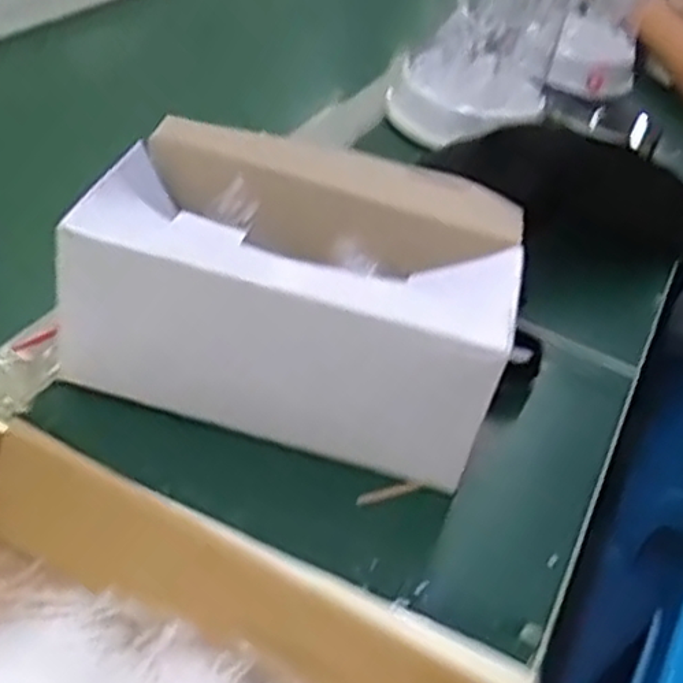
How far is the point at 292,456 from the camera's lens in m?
0.49

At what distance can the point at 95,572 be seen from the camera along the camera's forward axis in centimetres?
38.7

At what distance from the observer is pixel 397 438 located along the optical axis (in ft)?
1.58

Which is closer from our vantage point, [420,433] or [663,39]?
[420,433]

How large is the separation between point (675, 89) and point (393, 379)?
2.430ft

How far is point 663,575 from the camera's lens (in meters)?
1.36

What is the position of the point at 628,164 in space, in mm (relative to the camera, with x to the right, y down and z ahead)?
(222, -136, 683)

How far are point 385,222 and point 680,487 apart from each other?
1.04 meters

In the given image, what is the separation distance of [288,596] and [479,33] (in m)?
0.58

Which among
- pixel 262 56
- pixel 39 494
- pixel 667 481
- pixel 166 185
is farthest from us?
pixel 262 56

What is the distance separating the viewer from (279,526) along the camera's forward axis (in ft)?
1.48

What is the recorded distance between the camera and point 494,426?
0.55m

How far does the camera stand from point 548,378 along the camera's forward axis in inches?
22.38

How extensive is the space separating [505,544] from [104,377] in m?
0.24

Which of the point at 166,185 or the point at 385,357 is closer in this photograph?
the point at 385,357

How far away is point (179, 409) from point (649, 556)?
1092 mm

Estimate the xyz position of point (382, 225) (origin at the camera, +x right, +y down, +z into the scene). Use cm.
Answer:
(2.4, -6.8, 52.4)

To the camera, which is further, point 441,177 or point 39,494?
point 441,177

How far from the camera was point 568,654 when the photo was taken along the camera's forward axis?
4.340ft

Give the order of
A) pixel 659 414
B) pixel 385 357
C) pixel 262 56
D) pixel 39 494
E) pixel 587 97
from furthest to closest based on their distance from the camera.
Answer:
1. pixel 262 56
2. pixel 659 414
3. pixel 587 97
4. pixel 385 357
5. pixel 39 494

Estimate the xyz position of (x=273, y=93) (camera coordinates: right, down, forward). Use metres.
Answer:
(-0.159, -0.576, 2.084)

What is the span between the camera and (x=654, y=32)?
0.99 m
